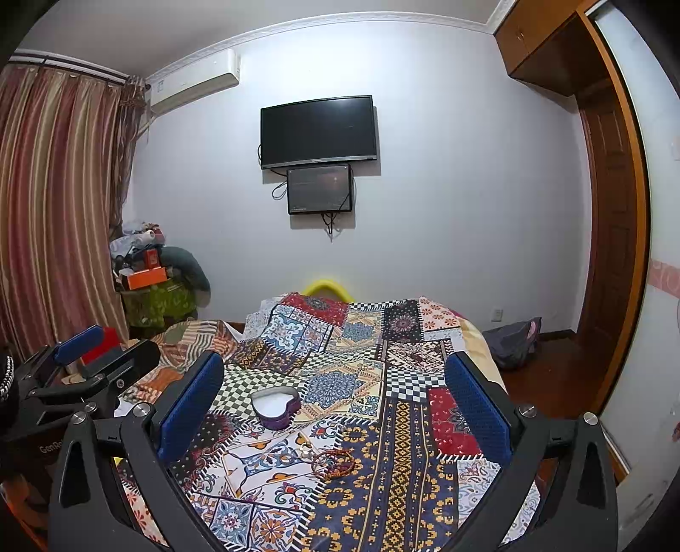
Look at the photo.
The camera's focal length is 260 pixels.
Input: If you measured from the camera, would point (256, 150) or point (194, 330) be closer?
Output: point (194, 330)
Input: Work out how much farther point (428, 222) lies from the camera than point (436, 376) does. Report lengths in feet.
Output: 3.3
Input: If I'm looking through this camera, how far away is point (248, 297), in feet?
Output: 6.0
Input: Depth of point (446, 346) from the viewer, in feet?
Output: 2.4
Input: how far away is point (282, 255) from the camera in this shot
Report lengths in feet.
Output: 5.7
